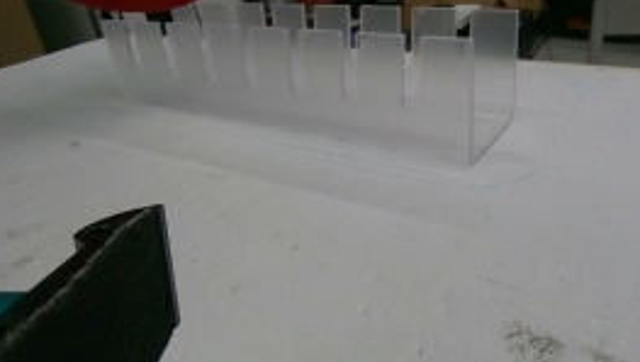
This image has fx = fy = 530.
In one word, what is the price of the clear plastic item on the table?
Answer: Unknown
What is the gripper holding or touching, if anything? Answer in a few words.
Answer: Nothing that can be seen
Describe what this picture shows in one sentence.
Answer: A long, clear plastic holder with slotted sides stands on a scuffed white table, with a dark gripper finger at the lower left and a red object partly in view at the top left.
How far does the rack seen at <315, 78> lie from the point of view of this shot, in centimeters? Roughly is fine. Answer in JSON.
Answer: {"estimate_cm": 31}
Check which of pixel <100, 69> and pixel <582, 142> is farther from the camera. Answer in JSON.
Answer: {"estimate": "pixel <100, 69>"}
